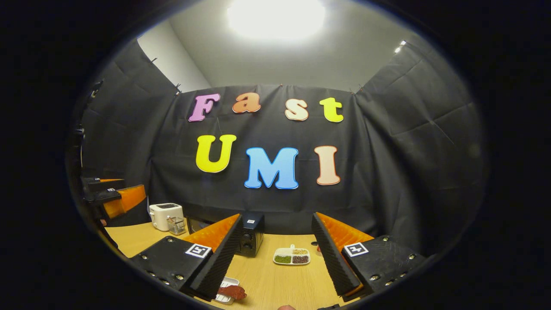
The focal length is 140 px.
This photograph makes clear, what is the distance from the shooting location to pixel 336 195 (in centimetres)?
81.0

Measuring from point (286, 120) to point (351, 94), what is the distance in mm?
844

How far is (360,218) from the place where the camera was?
730mm

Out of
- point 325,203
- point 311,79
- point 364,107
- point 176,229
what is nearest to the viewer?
point 176,229

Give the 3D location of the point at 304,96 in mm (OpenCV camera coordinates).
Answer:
(241, -633, 1128)

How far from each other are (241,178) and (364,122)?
111.1cm

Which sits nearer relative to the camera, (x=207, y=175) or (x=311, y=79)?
(x=207, y=175)

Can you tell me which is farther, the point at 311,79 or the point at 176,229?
the point at 311,79

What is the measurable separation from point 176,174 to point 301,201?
3.195ft

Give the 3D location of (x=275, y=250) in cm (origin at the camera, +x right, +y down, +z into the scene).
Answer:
(-1.0, 49.1, 51.4)

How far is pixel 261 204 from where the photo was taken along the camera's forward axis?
2.693ft

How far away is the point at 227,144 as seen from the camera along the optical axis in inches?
37.47

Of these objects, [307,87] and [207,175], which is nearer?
[207,175]

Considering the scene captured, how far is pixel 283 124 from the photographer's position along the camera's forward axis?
1001 millimetres

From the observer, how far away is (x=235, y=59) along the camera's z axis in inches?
63.19

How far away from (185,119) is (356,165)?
149.8 centimetres

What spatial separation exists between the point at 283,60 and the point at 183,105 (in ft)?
4.867

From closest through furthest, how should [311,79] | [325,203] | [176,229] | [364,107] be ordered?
[176,229] < [325,203] < [364,107] < [311,79]

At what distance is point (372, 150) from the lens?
0.861m

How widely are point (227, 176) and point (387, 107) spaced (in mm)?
1341

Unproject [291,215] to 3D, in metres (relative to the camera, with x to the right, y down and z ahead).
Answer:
(0.087, 0.405, 0.783)

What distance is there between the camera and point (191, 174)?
2.928 feet

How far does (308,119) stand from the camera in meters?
1.023
